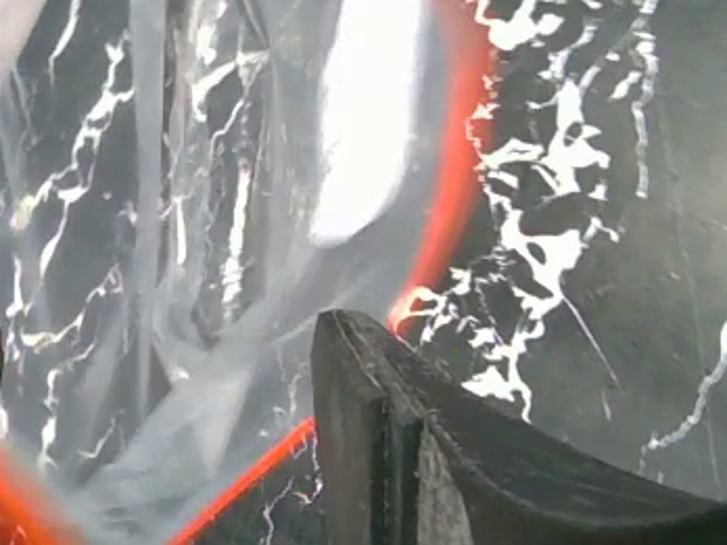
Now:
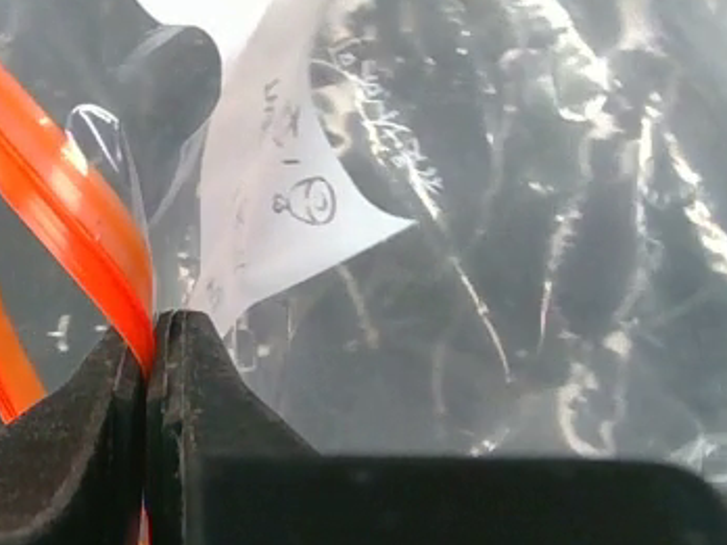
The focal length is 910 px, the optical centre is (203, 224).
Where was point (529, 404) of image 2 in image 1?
out of view
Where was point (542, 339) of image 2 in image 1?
out of view
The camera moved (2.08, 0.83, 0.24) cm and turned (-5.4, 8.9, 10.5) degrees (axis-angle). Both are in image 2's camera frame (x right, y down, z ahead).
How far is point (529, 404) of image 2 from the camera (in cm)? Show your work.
Same point in image 1: out of view, so can't triangulate
Depth ≈ 29.9 cm
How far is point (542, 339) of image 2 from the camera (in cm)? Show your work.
Same point in image 1: out of view, so can't triangulate
Depth ≈ 29.6 cm
